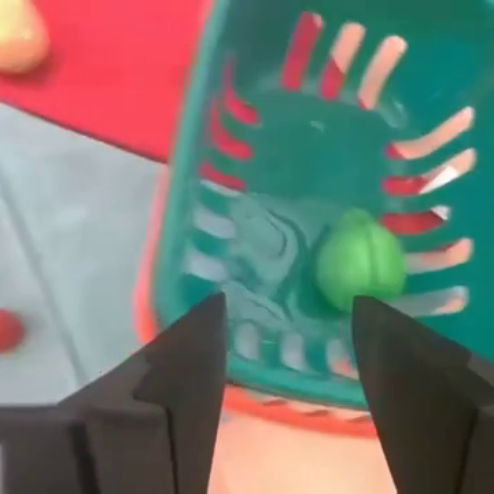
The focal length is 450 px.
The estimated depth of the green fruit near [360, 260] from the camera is 23.4 cm.
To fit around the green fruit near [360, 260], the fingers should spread 4.8 cm.
